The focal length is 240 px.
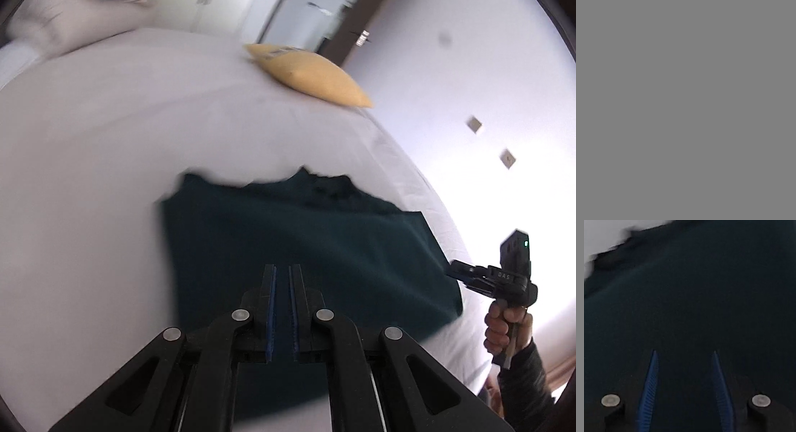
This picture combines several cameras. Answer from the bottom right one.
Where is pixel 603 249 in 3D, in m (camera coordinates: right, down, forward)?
(-0.154, -0.132, 0.396)

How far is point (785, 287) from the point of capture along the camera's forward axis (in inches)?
6.37

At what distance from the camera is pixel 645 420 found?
80mm

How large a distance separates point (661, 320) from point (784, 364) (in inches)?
4.51

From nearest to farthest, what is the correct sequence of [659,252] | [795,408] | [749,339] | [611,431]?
[611,431], [795,408], [749,339], [659,252]

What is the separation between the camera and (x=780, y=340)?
6.05 inches

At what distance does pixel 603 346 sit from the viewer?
25.2cm

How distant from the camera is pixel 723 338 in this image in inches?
7.01

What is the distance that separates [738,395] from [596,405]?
0.051 m

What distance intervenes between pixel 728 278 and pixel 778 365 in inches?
3.14

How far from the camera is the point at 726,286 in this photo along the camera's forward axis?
0.188 metres

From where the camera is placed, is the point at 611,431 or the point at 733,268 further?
the point at 733,268

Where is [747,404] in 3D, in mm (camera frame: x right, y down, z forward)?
(20, 28, 82)

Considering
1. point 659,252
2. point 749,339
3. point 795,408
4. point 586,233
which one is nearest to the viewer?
point 795,408

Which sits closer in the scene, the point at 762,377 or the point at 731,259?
the point at 762,377

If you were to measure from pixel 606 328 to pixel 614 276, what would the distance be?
0.276 ft

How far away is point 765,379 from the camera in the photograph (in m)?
0.151

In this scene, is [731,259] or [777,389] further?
[731,259]

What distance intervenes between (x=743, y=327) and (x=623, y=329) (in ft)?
0.419

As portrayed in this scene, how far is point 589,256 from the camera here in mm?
425

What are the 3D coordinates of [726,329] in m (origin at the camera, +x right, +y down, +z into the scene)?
(0.027, 0.003, 0.179)

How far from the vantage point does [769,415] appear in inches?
2.87

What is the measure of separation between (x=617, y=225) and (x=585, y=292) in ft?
0.480
